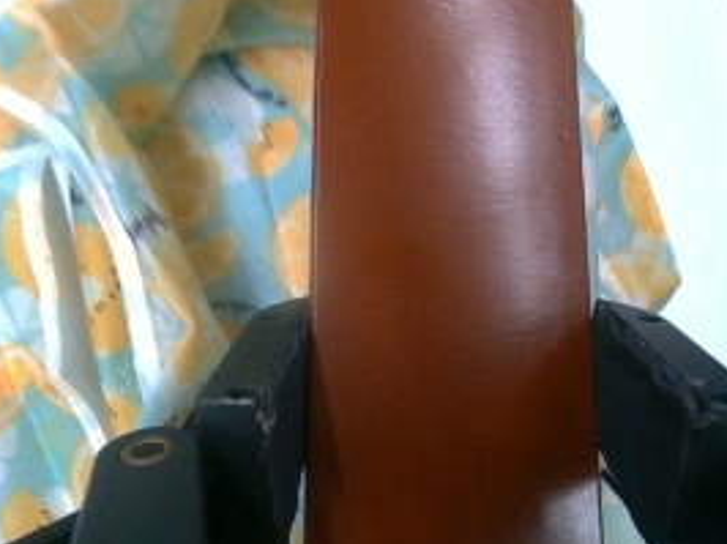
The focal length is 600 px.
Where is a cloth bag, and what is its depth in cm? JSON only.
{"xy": [105, 236], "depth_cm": 19.9}
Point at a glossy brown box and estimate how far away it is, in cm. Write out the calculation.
Pixel: (452, 531)
Edges: (312, 308), (588, 308)
Size in the image = 588 − 312 = 276 px
Actual size ≈ 4.0 cm
Depth = focal length × actual size / size in the image = 600 × 4.0 / 276 = 8.7 cm
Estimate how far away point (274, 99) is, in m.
0.24
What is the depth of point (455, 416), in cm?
8.3
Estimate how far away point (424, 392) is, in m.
0.08
